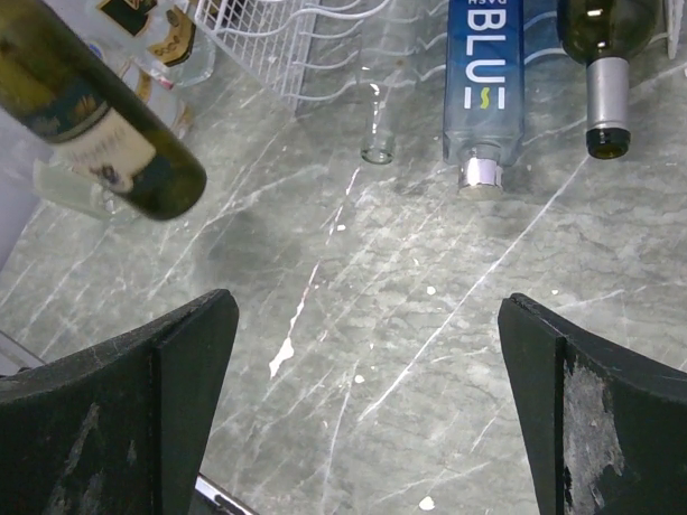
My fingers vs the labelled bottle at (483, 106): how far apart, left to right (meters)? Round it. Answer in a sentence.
The lateral shift required before the jaws line up with the labelled bottle at (483, 106) is 0.08 m right.

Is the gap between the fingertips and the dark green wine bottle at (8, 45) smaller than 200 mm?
no

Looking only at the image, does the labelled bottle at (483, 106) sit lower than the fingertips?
No.

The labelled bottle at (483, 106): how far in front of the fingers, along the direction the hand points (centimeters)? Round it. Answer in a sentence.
Measured along the approach axis, the fingertips are short of the labelled bottle at (483, 106) by 23 cm.

